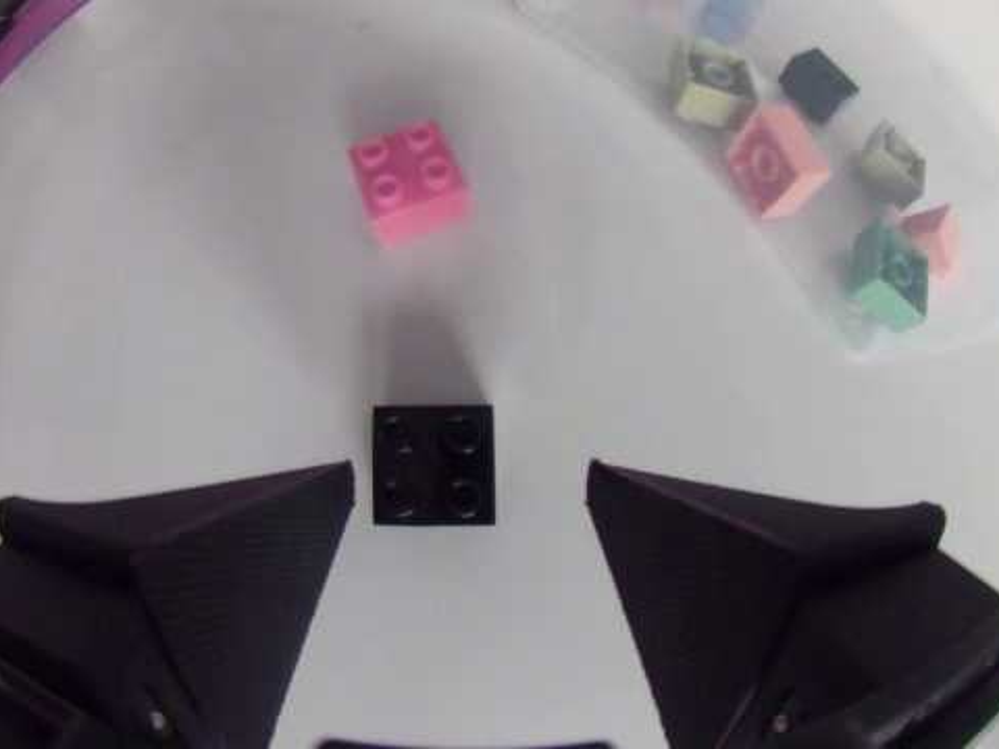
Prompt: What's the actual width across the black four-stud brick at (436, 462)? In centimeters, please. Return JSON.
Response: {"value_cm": 3.0}

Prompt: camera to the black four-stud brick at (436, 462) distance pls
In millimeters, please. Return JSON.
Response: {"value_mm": 116}

